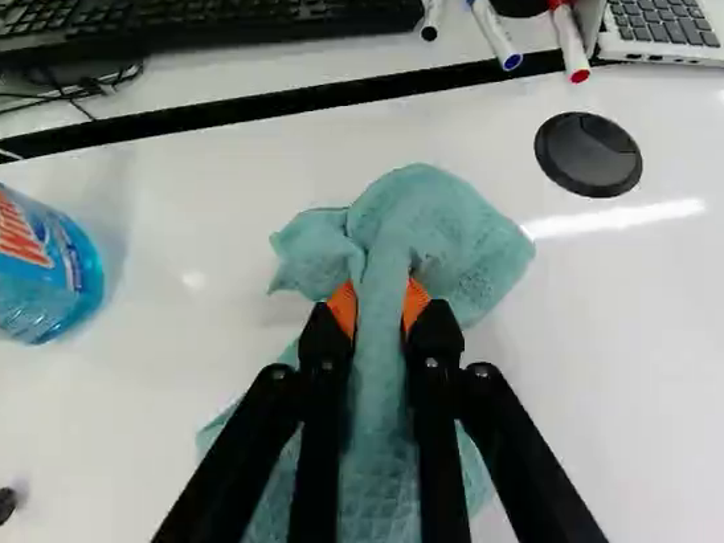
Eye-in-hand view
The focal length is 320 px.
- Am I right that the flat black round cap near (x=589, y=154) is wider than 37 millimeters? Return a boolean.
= True
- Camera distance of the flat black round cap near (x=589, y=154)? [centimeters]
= 27.1
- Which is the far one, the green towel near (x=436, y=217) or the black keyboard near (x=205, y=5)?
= black keyboard
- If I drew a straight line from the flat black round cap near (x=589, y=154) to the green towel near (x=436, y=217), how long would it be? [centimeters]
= 18.6
